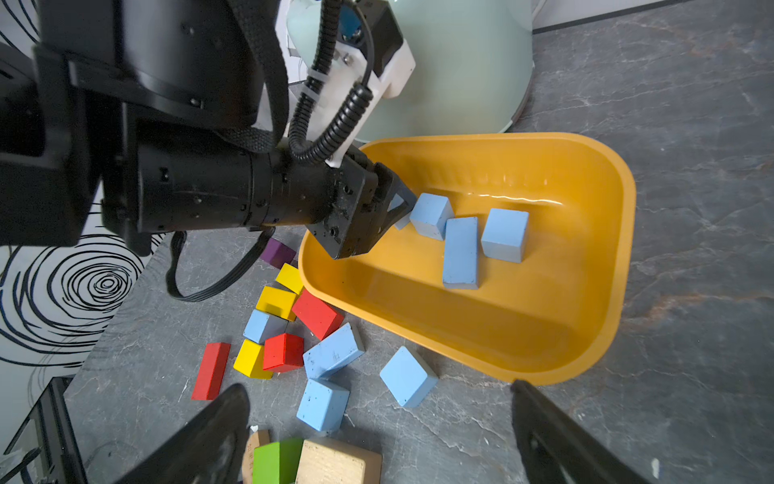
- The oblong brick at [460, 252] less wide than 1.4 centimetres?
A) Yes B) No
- B)
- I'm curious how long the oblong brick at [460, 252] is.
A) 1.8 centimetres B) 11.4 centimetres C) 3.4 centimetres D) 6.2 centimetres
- D)
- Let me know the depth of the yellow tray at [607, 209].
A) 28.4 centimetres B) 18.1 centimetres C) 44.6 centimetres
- B)
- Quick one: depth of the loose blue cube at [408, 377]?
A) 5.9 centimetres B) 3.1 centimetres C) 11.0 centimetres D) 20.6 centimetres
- D)
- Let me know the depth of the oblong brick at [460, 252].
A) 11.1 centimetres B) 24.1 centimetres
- B)
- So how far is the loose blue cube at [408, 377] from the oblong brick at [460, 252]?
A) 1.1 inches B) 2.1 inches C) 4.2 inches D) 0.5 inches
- C)
